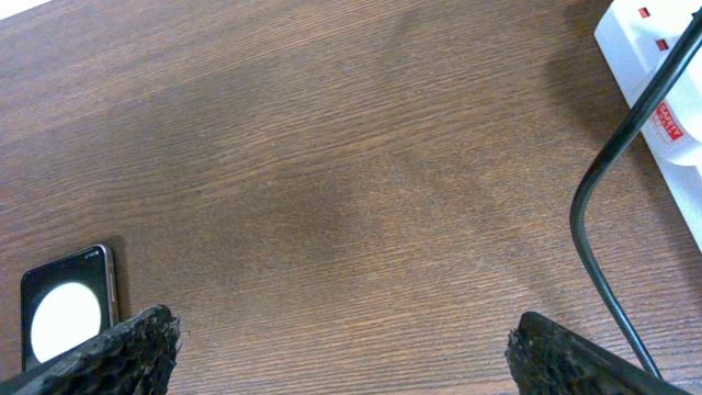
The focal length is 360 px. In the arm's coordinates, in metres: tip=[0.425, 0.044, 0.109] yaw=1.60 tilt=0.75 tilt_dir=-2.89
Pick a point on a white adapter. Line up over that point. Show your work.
White adapter: pixel (642, 25)
Spot straight below the gripper: (390, 316)
Offset right in the image ≈ 0.144 m
Offset up in the image ≈ 0.152 m
Image right, in the arm's axes = (cos(yaw), sin(yaw)) = (cos(1.60), sin(1.60)) = (-0.029, 1.000)
Image up, in the arm's axes = (-sin(yaw), cos(yaw)) = (-1.000, -0.029)
Move = offset right × image right + offset up × image up = 0.144 × (-0.029, 1.000) + 0.152 × (-1.000, -0.029) = (-0.156, 0.140) m
Target = tip + move = (0.425, 0.044) + (-0.156, 0.140) = (0.269, 0.184) m
Distance to move = √((-0.156)² + 0.140²) = 0.210 m
Already lined up (within 0.02 m)? 0.210 ≥ 0.02, so no
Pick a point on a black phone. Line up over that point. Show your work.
Black phone: pixel (67, 289)
Spot straight below the gripper: (390, 316)
Offset right in the image ≈ -0.223 m
Offset up in the image ≈ 0.016 m
Image right, in the arm's axes = (cos(yaw), sin(yaw)) = (cos(1.60), sin(1.60)) = (-0.029, 1.000)
Image up, in the arm's axes = (-sin(yaw), cos(yaw)) = (-1.000, -0.029)
Move = offset right × image right + offset up × image up = -0.223 × (-0.029, 1.000) + 0.016 × (-1.000, -0.029) = (-0.010, -0.223) m
Target = tip + move = (0.425, 0.044) + (-0.010, -0.223) = (0.415, -0.179) m
Distance to move = √((-0.010)² + (-0.223)²) = 0.223 m
Already lined up (within 0.02 m)? 0.223 ≥ 0.02, so no
